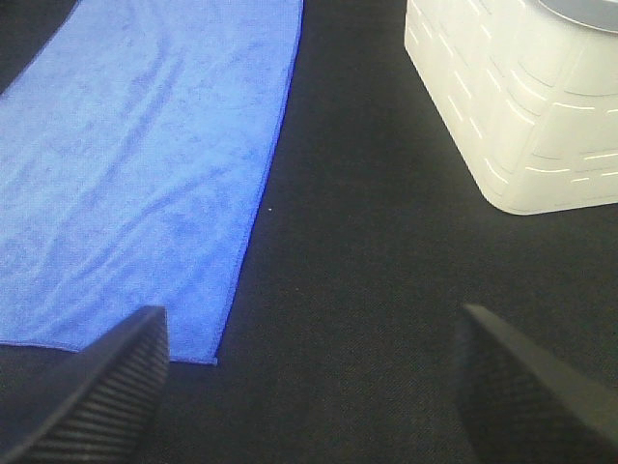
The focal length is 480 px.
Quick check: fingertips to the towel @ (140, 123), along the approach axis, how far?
Estimated 391 millimeters.
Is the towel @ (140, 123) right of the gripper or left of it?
The answer is left.
